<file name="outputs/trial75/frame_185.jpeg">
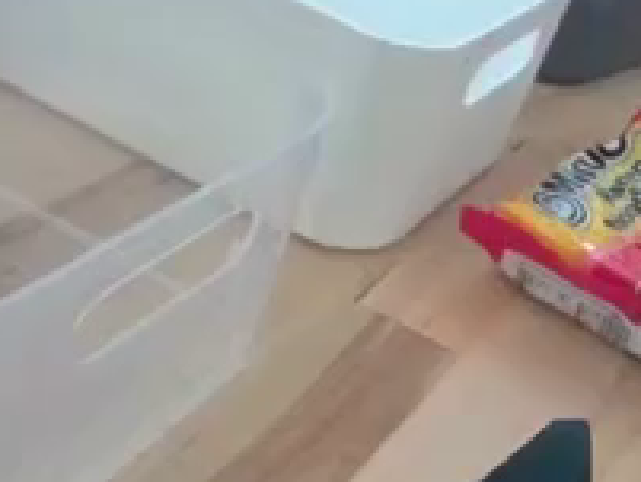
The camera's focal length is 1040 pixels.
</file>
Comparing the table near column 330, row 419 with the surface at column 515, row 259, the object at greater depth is the surface at column 515, row 259.
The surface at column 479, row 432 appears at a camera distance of twenty-nine centimetres.
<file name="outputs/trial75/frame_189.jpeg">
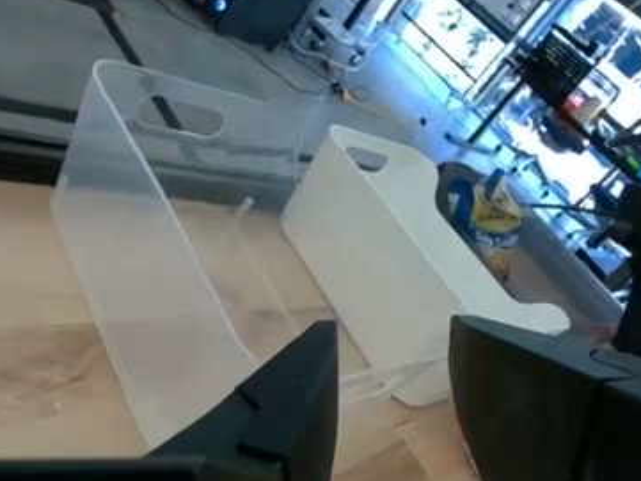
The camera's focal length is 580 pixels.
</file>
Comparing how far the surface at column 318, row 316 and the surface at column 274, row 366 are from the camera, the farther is the surface at column 318, row 316.
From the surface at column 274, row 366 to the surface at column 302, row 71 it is three hundred fifty-seven centimetres.
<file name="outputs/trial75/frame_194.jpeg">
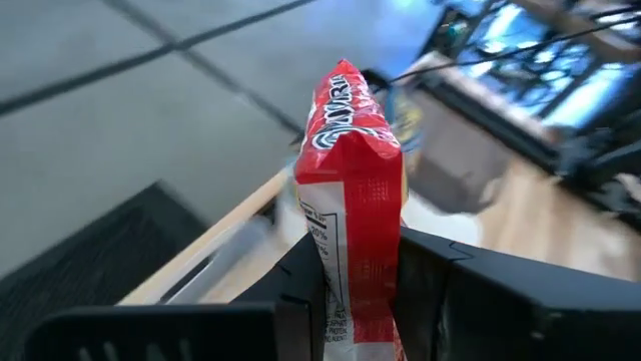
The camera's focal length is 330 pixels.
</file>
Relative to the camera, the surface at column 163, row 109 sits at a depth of one hundred forty-eight centimetres.
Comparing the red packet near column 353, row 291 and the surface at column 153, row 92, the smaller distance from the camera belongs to the red packet near column 353, row 291.
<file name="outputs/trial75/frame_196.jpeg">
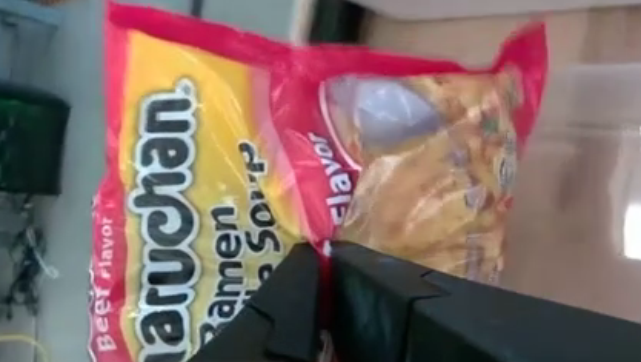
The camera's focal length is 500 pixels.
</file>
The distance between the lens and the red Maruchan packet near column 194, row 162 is eleven centimetres.
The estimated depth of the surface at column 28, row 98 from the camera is one hundred ninety-six centimetres.
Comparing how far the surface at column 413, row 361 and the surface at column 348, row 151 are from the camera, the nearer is the surface at column 413, row 361.
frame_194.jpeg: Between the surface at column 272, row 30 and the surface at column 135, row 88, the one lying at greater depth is the surface at column 272, row 30.
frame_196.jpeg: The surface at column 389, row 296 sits seven centimetres from the camera.
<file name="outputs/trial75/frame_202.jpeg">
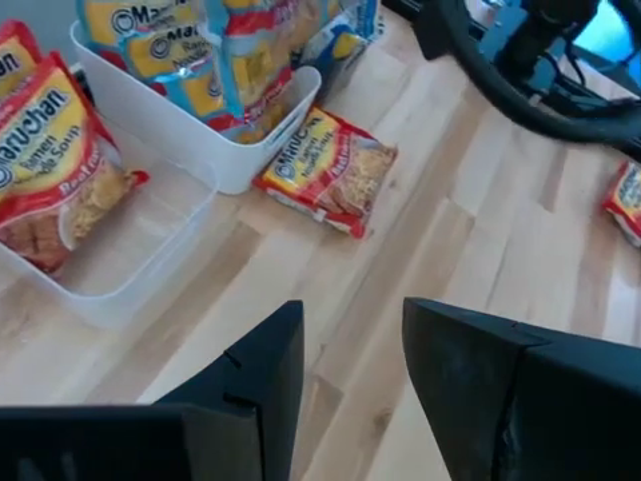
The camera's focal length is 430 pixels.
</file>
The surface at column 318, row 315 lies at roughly thirty-eight centimetres from the camera.
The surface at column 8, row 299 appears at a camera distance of thirty-one centimetres.
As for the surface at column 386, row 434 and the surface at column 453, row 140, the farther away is the surface at column 453, row 140.
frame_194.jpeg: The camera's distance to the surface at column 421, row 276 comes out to seven centimetres.
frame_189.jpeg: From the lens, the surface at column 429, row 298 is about thirty-four centimetres away.
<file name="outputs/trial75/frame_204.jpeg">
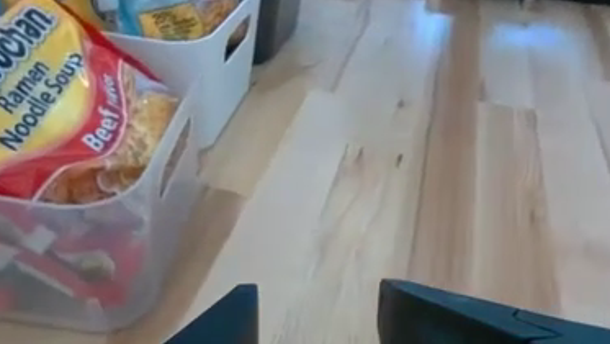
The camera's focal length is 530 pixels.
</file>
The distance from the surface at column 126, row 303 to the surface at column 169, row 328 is two centimetres.
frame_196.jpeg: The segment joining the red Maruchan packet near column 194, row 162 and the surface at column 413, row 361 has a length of seven centimetres.
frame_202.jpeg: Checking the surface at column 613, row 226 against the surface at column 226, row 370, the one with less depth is the surface at column 226, row 370.
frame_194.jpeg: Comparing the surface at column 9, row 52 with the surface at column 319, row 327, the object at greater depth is the surface at column 9, row 52.
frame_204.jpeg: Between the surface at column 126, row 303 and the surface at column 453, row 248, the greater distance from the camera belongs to the surface at column 453, row 248.
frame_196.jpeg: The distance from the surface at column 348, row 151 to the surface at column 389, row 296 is five centimetres.
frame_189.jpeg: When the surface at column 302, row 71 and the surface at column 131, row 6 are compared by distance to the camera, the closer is the surface at column 131, row 6.
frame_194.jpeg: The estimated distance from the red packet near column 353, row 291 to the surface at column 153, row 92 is one hundred seventy-one centimetres.
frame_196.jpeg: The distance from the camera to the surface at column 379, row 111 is twelve centimetres.
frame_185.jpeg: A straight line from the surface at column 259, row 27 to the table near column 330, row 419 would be twelve centimetres long.
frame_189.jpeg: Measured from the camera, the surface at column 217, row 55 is two hundred eighty-eight centimetres away.
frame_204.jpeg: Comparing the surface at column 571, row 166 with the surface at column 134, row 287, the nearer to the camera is the surface at column 134, row 287.
